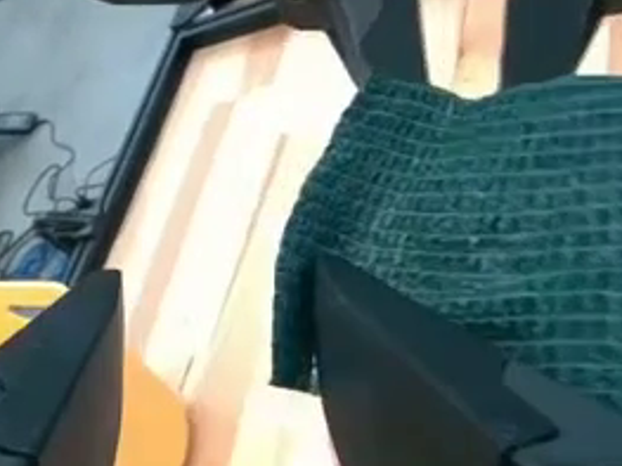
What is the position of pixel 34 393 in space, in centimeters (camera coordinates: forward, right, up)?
(6.5, -2.4, -1.4)

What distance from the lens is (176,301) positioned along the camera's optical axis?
1.746ft

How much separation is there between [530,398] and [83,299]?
49 millimetres

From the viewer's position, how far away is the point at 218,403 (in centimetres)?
46.6

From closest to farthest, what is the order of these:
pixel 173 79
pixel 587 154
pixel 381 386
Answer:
1. pixel 381 386
2. pixel 587 154
3. pixel 173 79

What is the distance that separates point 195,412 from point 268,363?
0.06 meters

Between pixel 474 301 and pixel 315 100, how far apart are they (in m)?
0.48

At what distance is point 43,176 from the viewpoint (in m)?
2.42

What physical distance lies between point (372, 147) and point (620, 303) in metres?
0.04

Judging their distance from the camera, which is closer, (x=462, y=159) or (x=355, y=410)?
(x=355, y=410)

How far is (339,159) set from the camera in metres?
0.12

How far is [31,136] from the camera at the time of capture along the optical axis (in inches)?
103.66

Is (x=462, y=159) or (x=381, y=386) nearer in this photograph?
(x=381, y=386)

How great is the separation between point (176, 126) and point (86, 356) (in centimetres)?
59.2

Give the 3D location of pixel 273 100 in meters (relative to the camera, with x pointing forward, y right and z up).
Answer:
(0.597, -0.031, 0.103)

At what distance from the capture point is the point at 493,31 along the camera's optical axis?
1.680 feet

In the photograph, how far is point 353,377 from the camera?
92 mm

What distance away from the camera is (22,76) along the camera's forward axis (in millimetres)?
2943

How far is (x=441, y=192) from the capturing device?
0.368 ft

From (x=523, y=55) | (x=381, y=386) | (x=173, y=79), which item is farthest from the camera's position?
(x=173, y=79)

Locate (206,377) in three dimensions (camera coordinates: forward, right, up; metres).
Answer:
(0.481, -0.066, -0.089)

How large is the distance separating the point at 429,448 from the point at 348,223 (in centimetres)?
4.5
